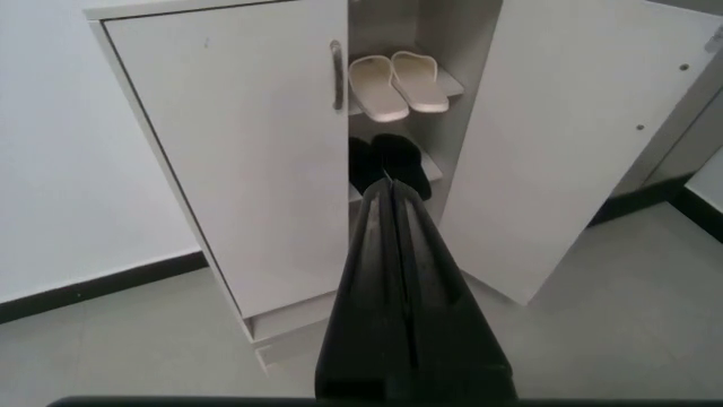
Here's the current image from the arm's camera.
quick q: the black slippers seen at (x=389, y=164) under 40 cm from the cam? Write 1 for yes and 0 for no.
0

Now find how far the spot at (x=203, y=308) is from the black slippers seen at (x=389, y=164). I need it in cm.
Around 67.3 cm, point to point.

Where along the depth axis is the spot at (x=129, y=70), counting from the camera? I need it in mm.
That's 408 mm.

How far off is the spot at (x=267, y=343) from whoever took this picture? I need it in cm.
It's 101.1 cm away.

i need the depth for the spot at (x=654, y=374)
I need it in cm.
Around 99.6 cm.

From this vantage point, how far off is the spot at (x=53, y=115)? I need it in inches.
It's 28.0 in away.

